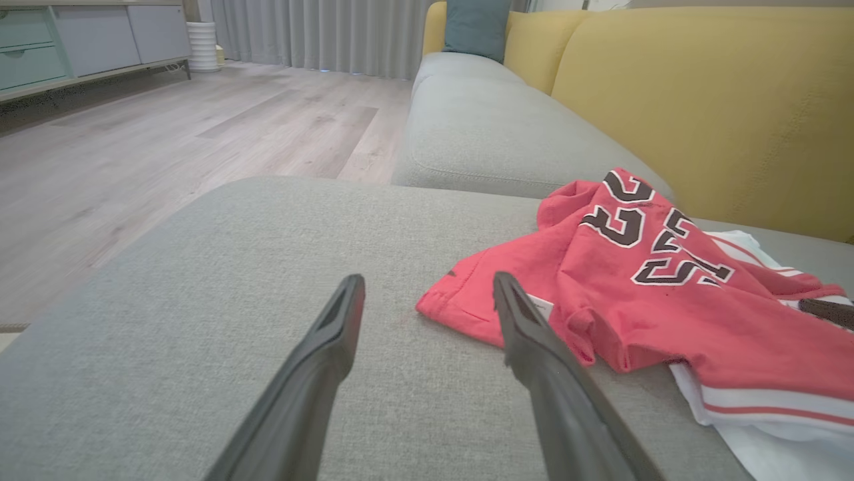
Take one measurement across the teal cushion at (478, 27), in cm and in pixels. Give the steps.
Actual size ≈ 43.0 cm
Edge pixels: (446, 23), (505, 31)
Apparent size = √((505 − 446)² + (31 − 23)²) = 60 px
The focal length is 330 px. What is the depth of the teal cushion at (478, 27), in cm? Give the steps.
Distance from the camera = focal length × actual size ÷ apparent size = 330 × 43.0 ÷ 60 = 236.5 cm
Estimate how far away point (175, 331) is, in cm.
20.6
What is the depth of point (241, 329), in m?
0.21
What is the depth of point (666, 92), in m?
0.73
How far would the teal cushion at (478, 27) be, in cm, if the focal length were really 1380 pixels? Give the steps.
Distance from the camera = focal length × actual size ÷ apparent size = 1380 × 43.0 ÷ 60 = 989.0 cm
